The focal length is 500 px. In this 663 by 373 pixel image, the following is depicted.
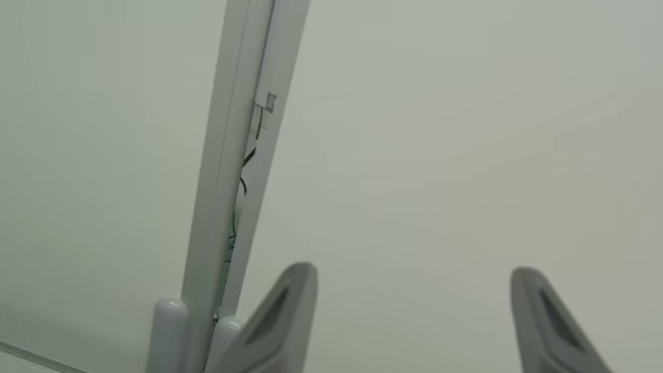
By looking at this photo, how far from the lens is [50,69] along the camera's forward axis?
0.532 meters

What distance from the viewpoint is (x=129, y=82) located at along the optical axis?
514 millimetres

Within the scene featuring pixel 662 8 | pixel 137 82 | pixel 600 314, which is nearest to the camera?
pixel 662 8

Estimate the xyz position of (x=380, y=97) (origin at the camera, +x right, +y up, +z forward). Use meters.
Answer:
(0.045, 0.079, 0.455)

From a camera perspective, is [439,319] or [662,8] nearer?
[662,8]

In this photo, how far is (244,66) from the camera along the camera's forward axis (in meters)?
0.485

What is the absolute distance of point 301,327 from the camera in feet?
0.307

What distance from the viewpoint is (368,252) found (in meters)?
0.507

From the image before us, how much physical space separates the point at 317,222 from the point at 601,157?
0.278m

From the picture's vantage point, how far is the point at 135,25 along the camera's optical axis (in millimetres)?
494

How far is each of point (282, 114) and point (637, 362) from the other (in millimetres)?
440

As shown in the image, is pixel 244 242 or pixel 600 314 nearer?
pixel 600 314

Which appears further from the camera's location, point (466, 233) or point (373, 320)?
point (373, 320)

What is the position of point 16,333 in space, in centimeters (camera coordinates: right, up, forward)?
(-38.8, -18.5, 66.3)

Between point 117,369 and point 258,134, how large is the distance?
367 millimetres

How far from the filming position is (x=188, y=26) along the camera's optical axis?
18.96 inches

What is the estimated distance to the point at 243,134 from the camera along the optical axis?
513mm

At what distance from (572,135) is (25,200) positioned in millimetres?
565

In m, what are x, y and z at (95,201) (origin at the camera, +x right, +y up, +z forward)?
(-0.243, -0.018, 0.568)

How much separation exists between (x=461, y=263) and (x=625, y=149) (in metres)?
0.185

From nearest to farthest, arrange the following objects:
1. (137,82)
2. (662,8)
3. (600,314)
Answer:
(662,8), (600,314), (137,82)

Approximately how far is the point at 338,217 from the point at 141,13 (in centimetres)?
24.8

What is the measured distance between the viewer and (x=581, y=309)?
459mm
